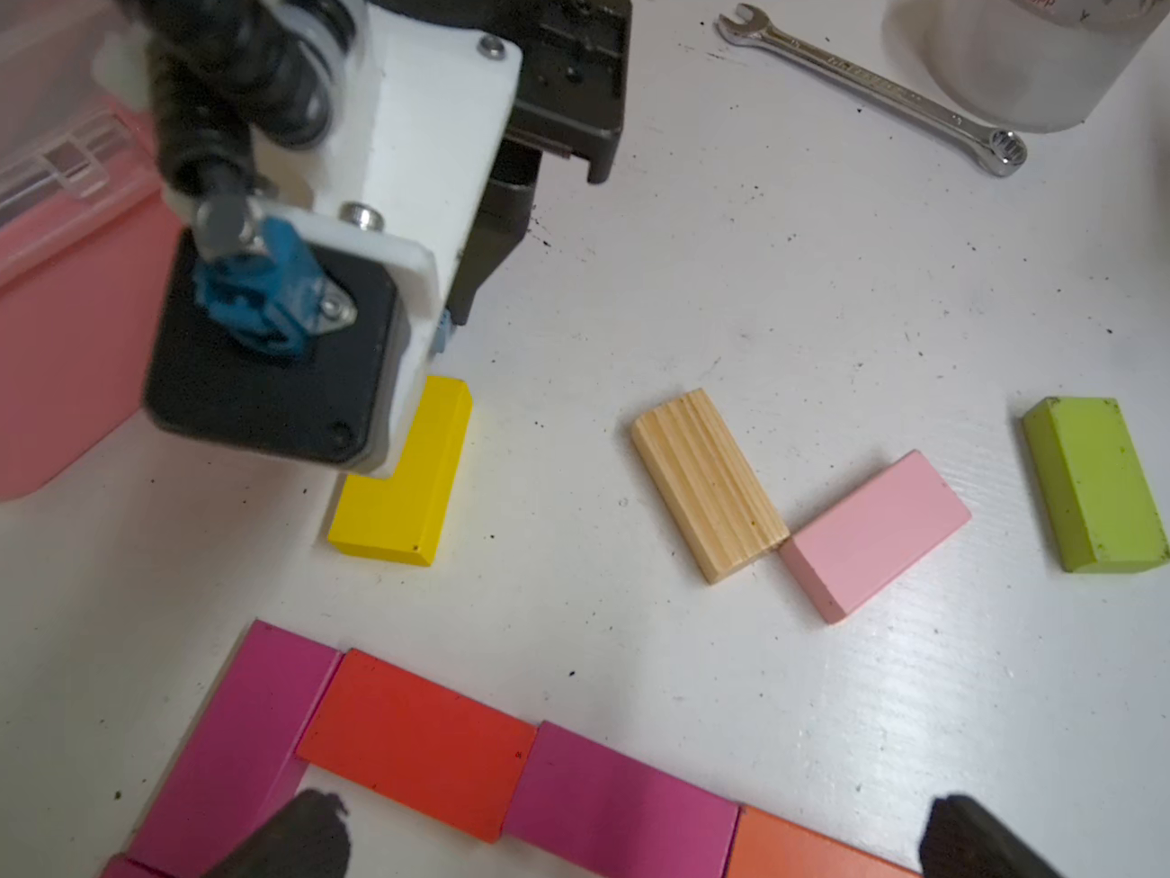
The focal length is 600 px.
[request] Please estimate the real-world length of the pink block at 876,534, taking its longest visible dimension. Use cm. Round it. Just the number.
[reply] 6
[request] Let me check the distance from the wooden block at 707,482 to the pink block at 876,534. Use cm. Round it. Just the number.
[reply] 6
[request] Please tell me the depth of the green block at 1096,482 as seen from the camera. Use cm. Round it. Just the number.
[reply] 21
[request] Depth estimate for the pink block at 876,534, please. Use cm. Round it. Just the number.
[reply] 20
